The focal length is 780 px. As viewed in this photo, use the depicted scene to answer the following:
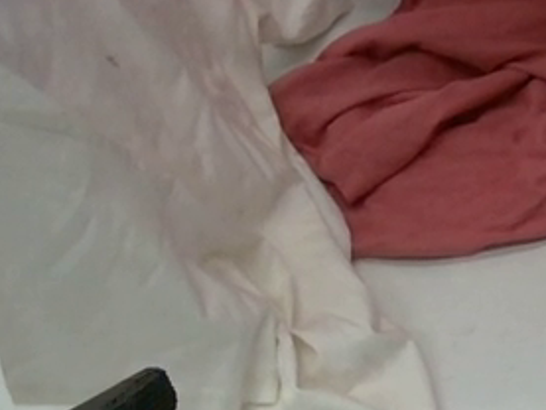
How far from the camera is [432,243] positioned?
1.733ft

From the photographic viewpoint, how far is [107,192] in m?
0.38

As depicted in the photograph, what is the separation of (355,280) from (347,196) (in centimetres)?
8.0

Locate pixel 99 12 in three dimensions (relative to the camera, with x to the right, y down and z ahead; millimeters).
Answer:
(-89, -100, 439)

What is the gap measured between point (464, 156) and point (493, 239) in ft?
0.27

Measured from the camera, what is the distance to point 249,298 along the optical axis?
18.34 inches

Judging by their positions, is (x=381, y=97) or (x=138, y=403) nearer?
(x=138, y=403)

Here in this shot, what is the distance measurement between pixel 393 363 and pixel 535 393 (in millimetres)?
91

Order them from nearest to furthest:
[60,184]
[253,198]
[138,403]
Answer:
[138,403] → [60,184] → [253,198]

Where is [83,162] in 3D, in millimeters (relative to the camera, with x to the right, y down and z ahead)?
(-84, -18, 372)

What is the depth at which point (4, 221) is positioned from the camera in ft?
1.23

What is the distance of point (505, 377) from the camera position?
45.2 cm

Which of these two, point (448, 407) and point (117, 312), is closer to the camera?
point (117, 312)

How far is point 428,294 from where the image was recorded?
0.51 meters

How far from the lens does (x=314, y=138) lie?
0.62 m

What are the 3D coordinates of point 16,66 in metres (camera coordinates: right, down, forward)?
(-0.107, -0.058, 0.360)

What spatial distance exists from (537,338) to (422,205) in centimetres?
13.5

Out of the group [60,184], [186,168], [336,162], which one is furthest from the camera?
[336,162]

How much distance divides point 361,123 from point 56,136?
0.900 feet

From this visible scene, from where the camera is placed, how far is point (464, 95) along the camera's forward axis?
574 millimetres

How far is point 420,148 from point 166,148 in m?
0.20

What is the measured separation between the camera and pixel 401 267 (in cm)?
53.7

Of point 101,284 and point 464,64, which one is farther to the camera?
point 464,64
